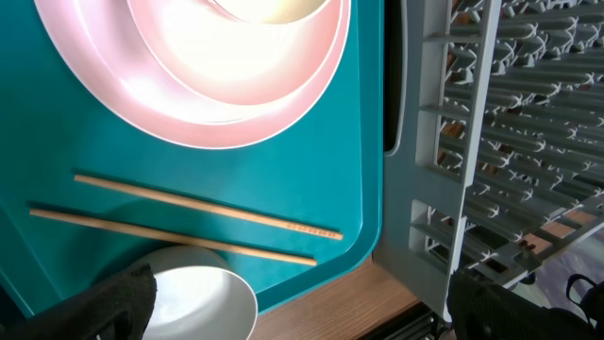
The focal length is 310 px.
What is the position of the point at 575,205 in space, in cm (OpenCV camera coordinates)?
(34.9, 4.4, 38.9)

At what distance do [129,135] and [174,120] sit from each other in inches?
1.39

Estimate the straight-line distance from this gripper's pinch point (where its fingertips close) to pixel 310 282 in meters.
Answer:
0.243

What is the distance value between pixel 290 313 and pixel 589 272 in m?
0.936

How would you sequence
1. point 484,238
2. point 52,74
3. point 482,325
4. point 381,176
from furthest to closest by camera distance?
point 484,238 → point 381,176 → point 52,74 → point 482,325

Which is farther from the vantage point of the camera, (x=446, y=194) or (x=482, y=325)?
(x=446, y=194)

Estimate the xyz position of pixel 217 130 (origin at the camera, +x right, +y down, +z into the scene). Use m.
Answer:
(-0.060, -0.028, 0.215)

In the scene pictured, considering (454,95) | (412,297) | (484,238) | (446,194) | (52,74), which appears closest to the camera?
(52,74)

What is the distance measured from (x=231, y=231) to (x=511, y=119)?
0.328 meters

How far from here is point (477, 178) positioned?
33.4 centimetres

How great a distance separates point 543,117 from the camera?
358mm

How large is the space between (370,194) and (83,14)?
0.270 meters

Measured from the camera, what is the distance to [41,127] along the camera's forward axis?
18.4 cm

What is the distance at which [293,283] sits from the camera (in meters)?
0.320

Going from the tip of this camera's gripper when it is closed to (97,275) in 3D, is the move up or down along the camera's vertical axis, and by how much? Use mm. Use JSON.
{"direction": "down", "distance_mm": 46}

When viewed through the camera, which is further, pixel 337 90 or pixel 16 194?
pixel 337 90

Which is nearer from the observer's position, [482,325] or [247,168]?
[482,325]

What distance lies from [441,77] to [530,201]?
0.263m

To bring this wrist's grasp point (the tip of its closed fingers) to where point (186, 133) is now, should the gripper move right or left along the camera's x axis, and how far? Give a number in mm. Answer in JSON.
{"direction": "left", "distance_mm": 77}

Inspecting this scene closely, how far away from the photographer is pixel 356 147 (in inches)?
11.81

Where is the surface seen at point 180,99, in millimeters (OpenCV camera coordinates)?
(-80, -46, 199)

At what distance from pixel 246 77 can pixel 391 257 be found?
252mm

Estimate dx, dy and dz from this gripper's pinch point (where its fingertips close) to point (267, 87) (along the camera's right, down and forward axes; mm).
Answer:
(-22, -88, 104)

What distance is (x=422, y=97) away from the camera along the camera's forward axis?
246 mm

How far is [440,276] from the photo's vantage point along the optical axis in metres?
0.286

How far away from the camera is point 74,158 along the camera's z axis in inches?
7.75

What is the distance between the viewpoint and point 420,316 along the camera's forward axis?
45.1 cm
